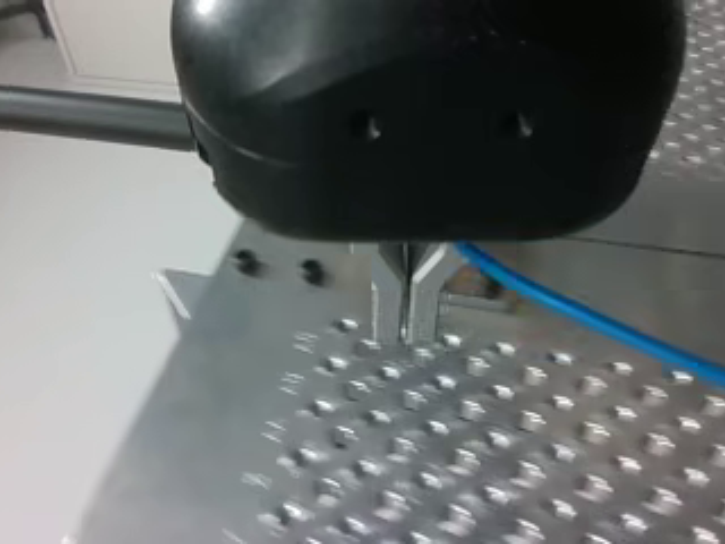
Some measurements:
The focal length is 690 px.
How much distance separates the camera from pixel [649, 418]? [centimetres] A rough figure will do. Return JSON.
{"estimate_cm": 23}
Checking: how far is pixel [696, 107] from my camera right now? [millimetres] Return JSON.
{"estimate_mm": 376}
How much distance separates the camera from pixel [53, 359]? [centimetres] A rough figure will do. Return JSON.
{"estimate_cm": 117}
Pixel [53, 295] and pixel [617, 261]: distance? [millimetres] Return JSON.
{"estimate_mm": 1204}
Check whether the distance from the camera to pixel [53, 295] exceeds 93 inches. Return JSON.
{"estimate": false}
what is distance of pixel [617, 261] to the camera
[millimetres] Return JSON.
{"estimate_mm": 288}
